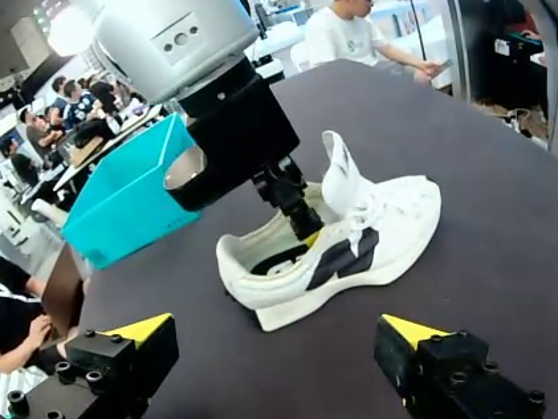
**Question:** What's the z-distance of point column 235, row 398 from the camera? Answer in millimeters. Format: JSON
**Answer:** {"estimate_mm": 267}

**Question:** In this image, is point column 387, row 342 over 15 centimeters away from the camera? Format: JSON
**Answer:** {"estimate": false}

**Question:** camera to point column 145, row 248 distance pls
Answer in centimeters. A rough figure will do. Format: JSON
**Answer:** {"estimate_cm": 55}

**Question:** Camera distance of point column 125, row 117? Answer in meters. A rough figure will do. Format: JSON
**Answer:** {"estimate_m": 2.16}

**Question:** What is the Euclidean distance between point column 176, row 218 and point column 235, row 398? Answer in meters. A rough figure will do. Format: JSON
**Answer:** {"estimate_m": 0.37}

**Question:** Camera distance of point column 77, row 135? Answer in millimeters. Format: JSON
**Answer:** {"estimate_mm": 1813}

